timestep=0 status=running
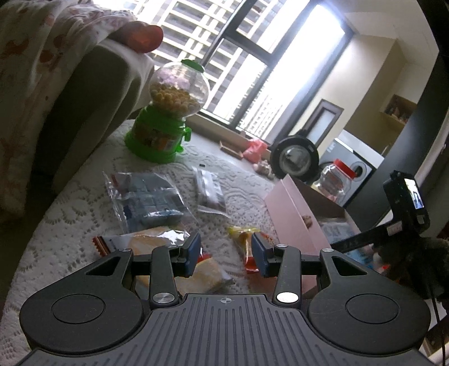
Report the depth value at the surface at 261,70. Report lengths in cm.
220.6 cm

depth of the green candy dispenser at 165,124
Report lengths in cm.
27.0 cm

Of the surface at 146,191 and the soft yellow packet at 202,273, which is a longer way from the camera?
The surface at 146,191

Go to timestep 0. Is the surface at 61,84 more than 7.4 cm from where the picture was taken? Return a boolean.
True

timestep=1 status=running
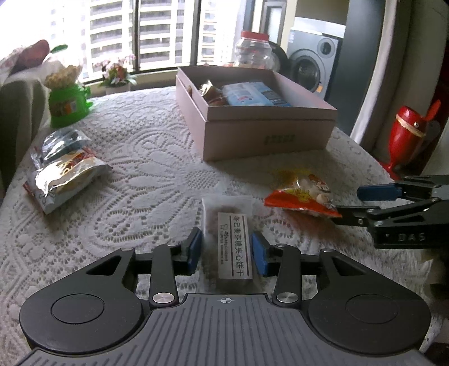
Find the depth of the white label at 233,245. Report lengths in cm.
13.7 cm

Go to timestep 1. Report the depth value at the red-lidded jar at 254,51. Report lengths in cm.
37.7 cm

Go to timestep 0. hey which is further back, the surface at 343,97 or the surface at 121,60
The surface at 343,97

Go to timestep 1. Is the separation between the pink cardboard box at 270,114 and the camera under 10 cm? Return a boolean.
False

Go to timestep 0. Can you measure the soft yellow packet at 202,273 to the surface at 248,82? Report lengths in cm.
251.6 cm

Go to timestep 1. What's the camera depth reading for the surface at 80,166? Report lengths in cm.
18.7 cm

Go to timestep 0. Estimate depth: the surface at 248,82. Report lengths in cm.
229.6 cm

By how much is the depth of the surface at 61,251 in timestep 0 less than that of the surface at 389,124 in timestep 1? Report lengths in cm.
104.7 cm

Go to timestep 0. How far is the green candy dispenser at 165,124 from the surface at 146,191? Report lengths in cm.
10.9 cm

